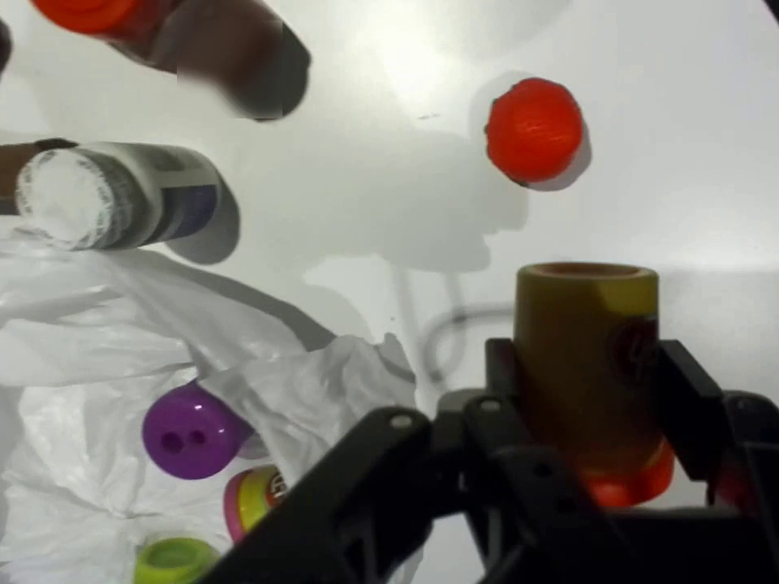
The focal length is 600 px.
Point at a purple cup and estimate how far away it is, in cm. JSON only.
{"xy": [195, 432], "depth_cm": 28.4}
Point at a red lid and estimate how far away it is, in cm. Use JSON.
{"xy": [90, 23], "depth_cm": 19.6}
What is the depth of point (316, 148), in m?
0.31
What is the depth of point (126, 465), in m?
0.35
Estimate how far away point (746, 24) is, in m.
0.28
